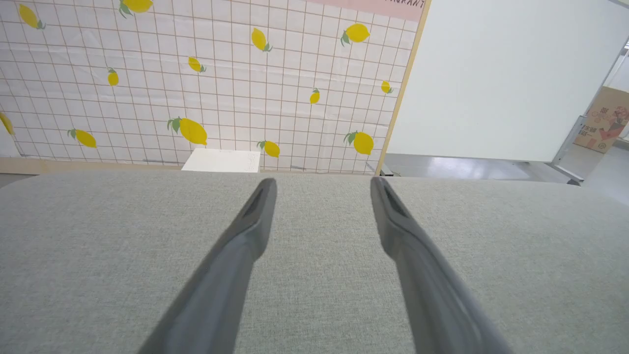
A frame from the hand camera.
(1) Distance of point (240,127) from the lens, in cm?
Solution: 82.7 cm
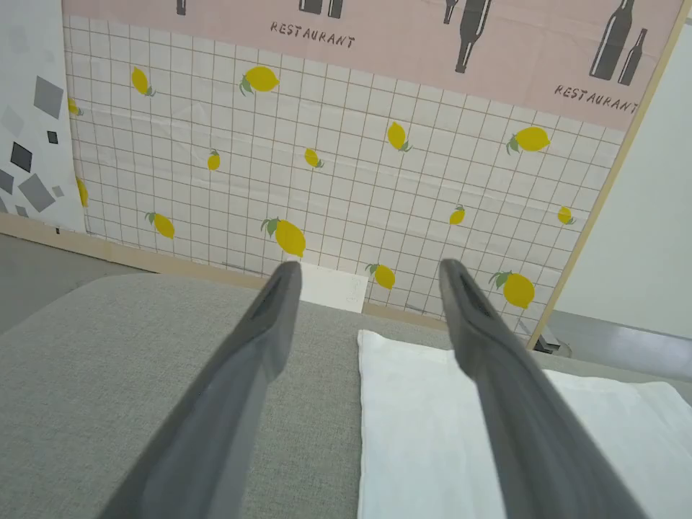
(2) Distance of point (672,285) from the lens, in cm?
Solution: 101.8 cm
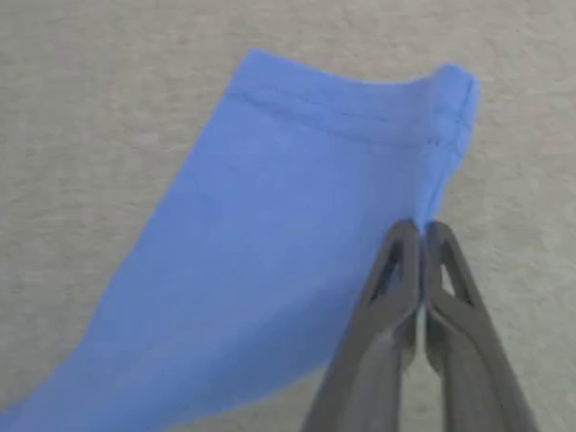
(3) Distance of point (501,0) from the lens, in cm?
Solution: 15.8 cm
